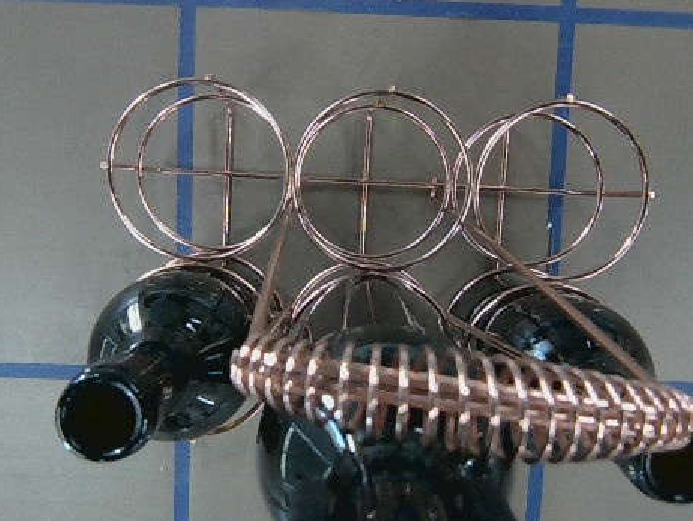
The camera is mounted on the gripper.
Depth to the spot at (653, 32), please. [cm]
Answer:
43.5cm
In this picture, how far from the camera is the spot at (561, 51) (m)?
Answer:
0.436m
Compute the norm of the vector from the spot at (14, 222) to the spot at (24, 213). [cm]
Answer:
0.9cm
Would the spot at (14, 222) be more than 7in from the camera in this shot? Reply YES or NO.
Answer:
YES
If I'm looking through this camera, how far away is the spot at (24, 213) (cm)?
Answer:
44.1cm
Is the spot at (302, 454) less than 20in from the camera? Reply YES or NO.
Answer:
YES
